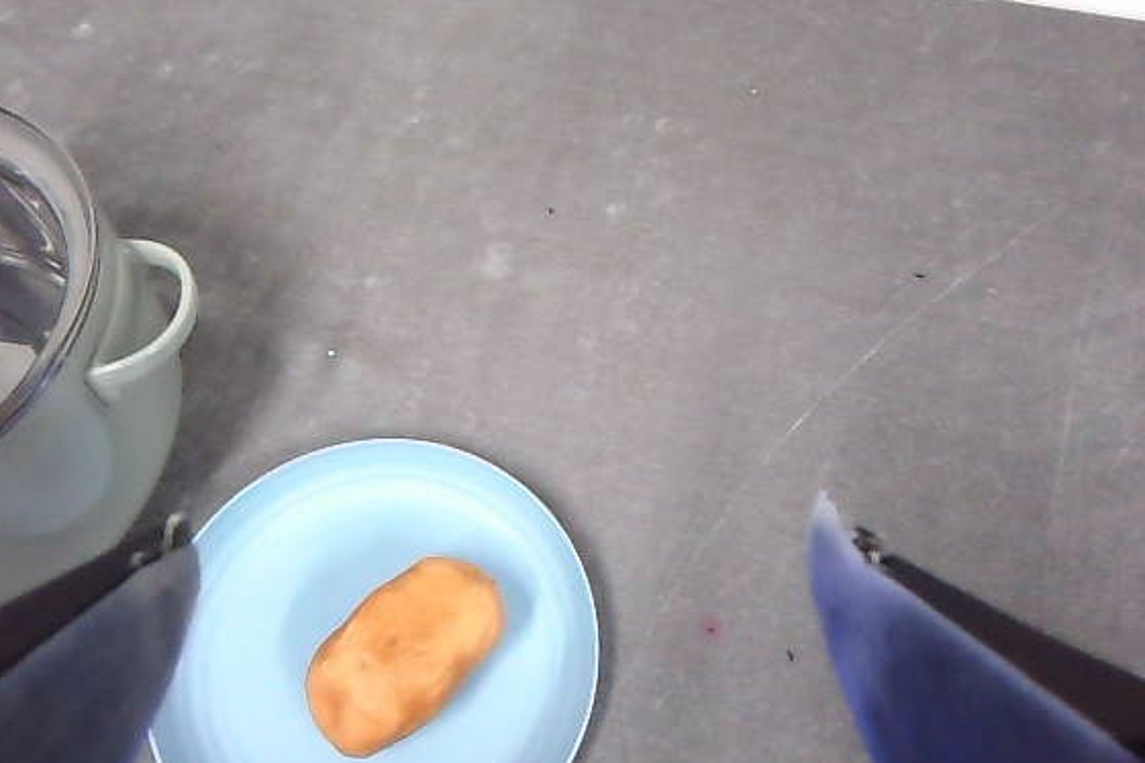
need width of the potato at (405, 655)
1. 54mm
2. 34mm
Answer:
1
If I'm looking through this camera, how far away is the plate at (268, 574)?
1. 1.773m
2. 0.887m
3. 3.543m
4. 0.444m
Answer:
4
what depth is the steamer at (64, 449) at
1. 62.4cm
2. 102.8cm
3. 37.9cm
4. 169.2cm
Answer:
3
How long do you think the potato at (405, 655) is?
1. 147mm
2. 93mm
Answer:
2
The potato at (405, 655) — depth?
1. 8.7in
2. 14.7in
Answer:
2
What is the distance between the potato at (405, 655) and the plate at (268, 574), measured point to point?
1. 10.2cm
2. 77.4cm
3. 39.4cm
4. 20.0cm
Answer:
1
